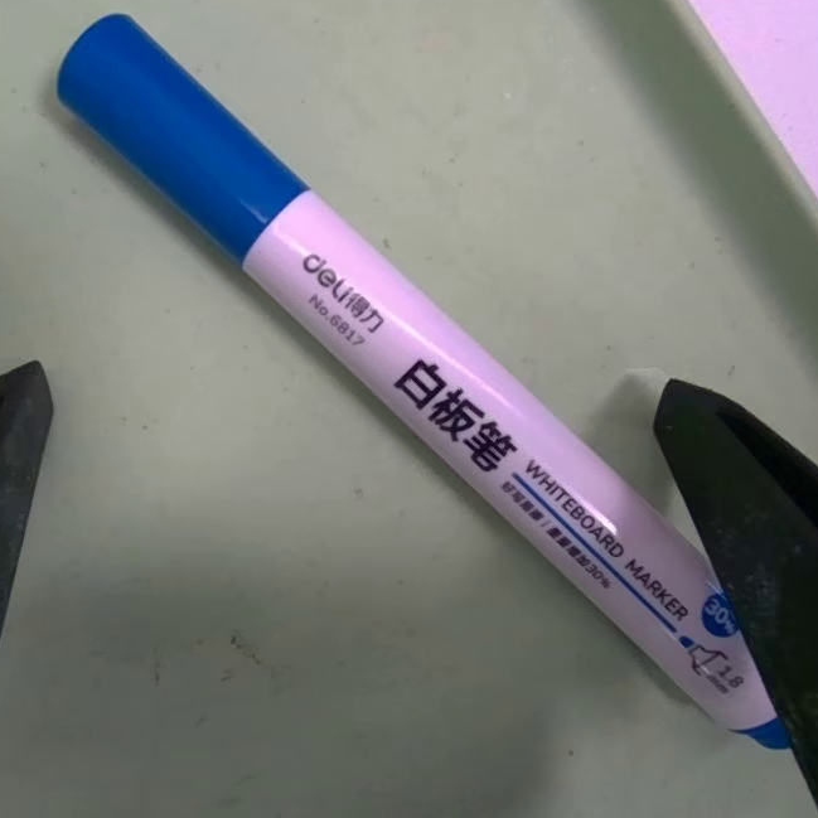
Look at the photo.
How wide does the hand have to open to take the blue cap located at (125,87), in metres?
0.015 m
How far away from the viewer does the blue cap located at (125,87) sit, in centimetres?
11.5 cm
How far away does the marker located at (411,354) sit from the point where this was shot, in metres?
0.114 m
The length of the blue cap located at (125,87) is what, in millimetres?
37 mm
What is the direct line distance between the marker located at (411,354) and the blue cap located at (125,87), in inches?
2.2 in
